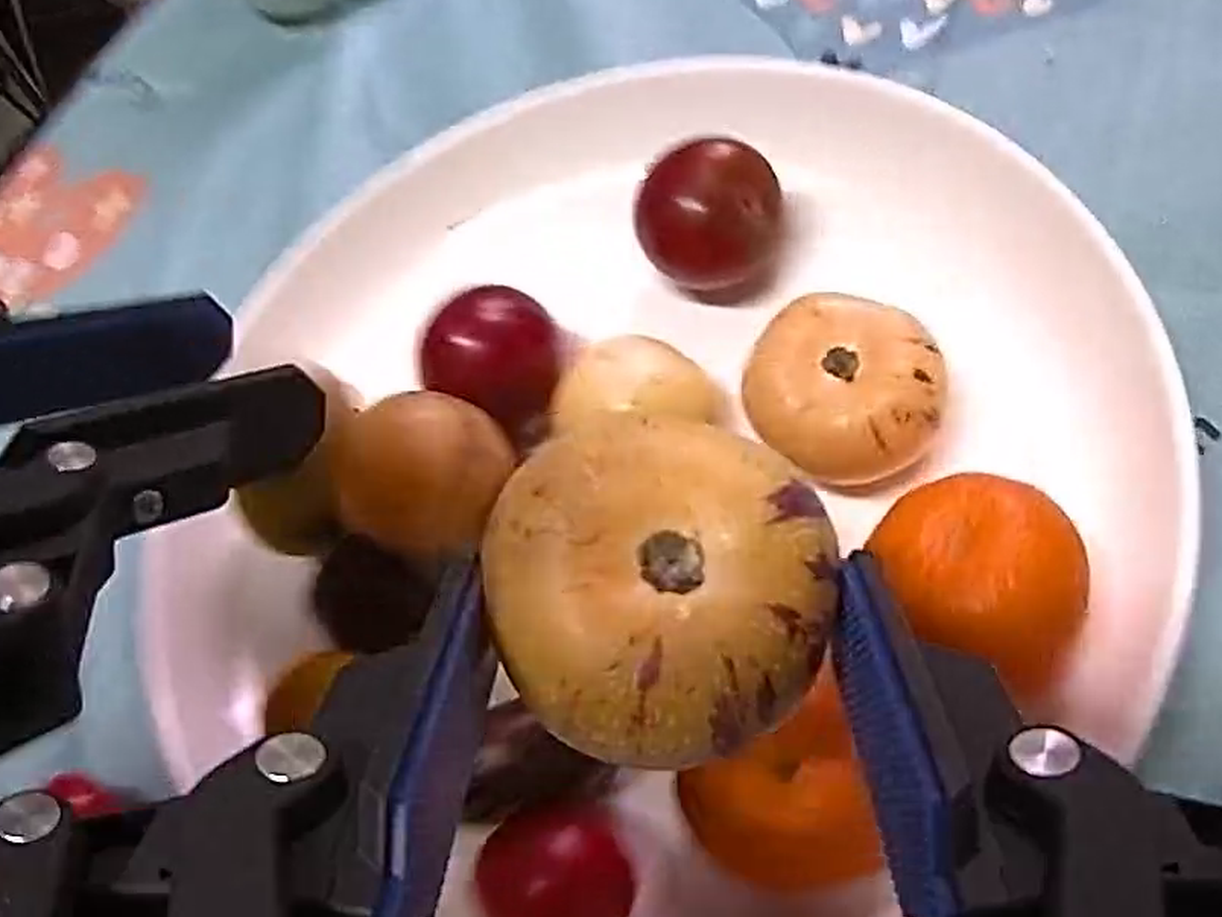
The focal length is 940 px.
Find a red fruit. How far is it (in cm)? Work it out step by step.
Position in the image: (710, 201)
Opposite edges: (709, 139), (709, 292)
Size in the image = 292 - 139 = 153 px
Real size ≈ 3.9 cm
Depth = focal length · real size / size in the image = 940 · 3.9 / 153 = 24.0 cm
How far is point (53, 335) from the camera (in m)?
0.132
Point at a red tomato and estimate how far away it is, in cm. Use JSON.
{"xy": [558, 888], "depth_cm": 15.0}
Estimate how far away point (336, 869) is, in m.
0.063
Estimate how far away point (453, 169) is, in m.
0.280
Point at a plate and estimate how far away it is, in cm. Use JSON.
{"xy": [921, 209], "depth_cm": 23.4}
